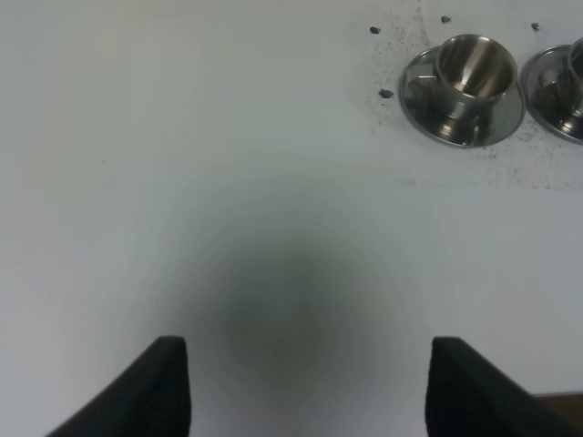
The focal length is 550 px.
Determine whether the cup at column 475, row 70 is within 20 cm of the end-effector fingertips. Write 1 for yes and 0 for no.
0
